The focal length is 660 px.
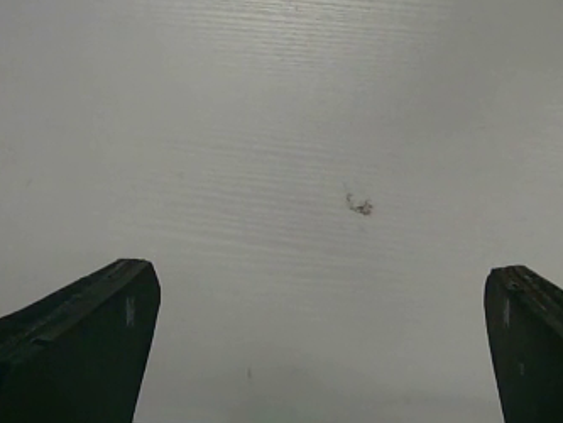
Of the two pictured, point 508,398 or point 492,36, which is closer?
point 508,398

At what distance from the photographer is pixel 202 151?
0.387 meters

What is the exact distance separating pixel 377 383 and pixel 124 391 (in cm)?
27.2

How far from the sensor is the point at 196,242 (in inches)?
15.30

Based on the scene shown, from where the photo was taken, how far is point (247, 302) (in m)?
0.387

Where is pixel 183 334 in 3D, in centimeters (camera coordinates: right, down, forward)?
(-5.6, 7.1, 39.1)

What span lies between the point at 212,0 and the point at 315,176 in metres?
0.118

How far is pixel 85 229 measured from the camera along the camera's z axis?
0.394m

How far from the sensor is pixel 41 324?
0.103 m

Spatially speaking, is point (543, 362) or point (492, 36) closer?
point (543, 362)

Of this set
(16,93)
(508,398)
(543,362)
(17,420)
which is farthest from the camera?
(16,93)

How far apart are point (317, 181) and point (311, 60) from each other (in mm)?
70

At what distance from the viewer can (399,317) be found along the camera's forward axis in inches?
14.94

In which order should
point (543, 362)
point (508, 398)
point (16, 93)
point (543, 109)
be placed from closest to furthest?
point (543, 362)
point (508, 398)
point (543, 109)
point (16, 93)

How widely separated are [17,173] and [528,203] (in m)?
0.297

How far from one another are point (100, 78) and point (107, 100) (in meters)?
0.013

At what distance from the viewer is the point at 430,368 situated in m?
0.379

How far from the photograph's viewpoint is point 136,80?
1.278 ft

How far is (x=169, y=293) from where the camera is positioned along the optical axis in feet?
1.282

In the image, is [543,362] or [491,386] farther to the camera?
[491,386]

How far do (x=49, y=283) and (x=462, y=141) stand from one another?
253mm

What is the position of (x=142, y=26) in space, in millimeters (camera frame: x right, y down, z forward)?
(-79, -107, 388)

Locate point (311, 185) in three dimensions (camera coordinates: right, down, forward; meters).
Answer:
(0.018, -0.015, 0.382)
